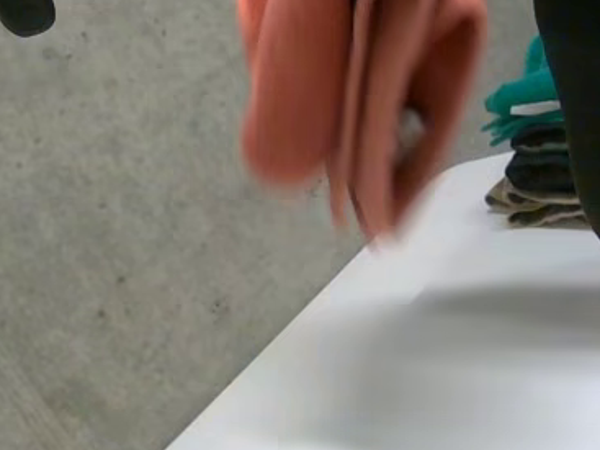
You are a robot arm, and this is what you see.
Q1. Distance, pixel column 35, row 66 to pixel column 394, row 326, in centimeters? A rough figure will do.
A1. ~44 centimeters

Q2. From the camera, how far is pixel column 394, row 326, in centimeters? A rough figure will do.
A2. ~63 centimeters

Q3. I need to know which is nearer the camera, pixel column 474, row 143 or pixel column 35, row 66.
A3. Pixel column 35, row 66

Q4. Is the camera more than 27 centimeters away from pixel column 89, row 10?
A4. Yep

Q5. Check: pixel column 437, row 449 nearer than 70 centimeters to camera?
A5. Yep

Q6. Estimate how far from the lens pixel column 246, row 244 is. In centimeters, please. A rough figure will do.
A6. ~76 centimeters

